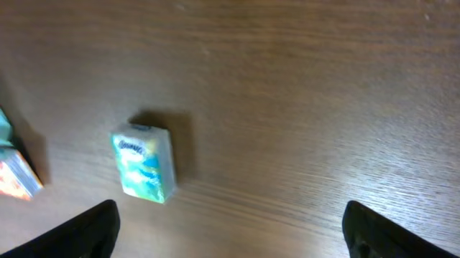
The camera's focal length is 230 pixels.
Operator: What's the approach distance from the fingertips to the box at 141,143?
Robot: Approximately 0.111 m.
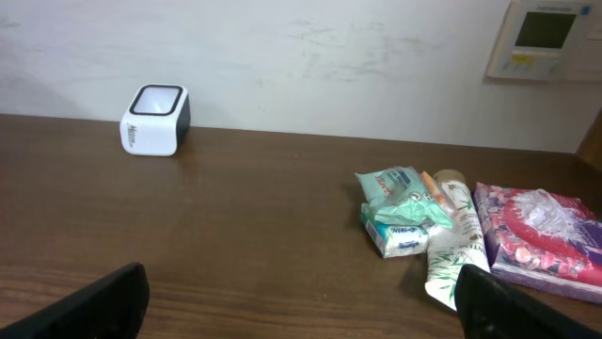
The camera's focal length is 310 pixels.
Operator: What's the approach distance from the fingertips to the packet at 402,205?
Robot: Approximately 0.212 m.
